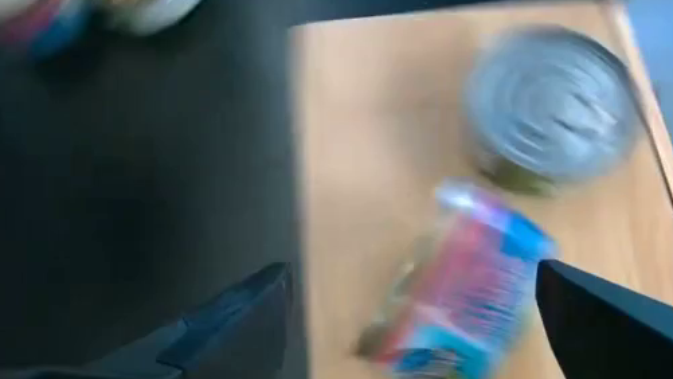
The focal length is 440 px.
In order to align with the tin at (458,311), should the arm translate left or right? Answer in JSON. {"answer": "right"}
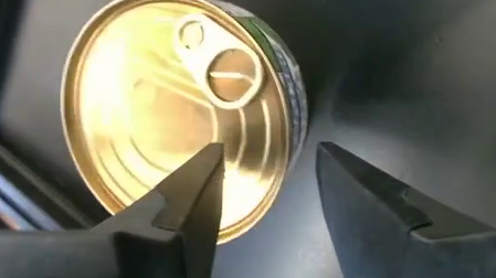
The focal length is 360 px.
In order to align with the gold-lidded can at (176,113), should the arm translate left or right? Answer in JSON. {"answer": "left"}
